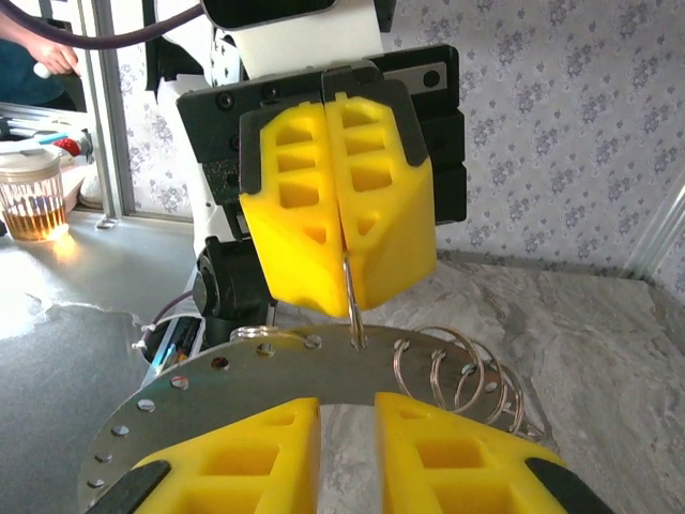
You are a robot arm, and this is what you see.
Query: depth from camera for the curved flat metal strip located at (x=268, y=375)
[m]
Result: 0.115 m.
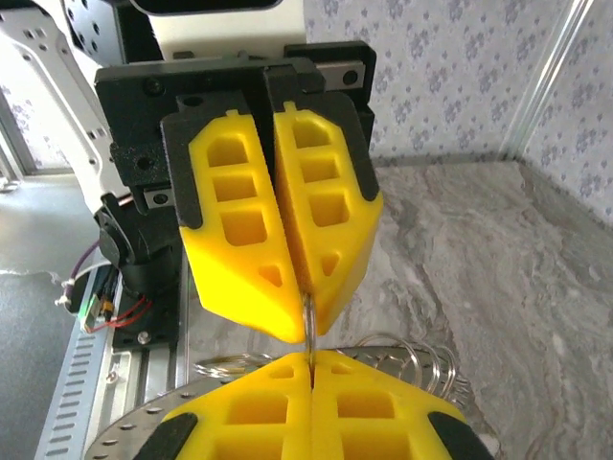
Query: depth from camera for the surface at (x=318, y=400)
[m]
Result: 0.068 m.
